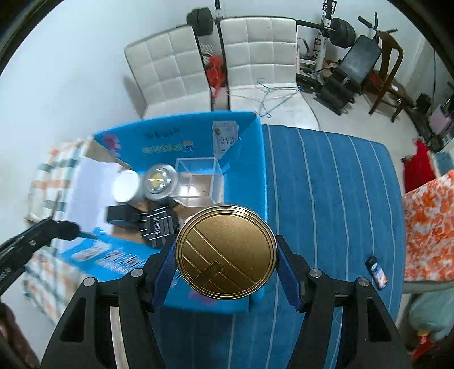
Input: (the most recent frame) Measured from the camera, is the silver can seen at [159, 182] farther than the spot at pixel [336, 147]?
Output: No.
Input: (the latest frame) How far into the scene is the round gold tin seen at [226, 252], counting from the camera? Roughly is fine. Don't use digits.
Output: Nine centimetres.
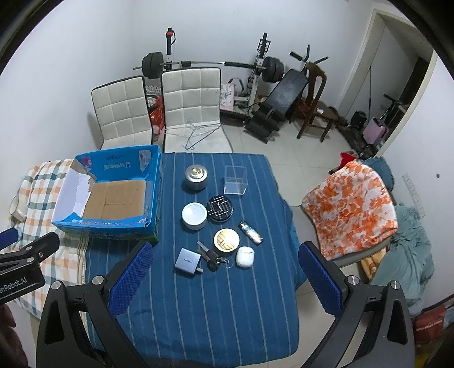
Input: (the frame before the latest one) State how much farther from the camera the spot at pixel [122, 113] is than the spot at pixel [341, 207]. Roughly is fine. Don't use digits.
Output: Sixty-one centimetres.
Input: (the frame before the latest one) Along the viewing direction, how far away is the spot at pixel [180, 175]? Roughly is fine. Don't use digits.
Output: Twenty-eight centimetres.
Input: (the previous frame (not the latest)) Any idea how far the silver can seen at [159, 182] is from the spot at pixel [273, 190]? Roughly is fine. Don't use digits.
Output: Nineteen centimetres.
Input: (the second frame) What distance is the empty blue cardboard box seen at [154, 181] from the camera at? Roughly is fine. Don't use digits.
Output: Forty-one centimetres.
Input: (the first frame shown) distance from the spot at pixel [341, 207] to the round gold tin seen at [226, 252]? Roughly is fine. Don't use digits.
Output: Twenty-eight centimetres.
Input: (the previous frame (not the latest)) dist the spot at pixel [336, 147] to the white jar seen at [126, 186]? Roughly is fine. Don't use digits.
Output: Forty-three centimetres.
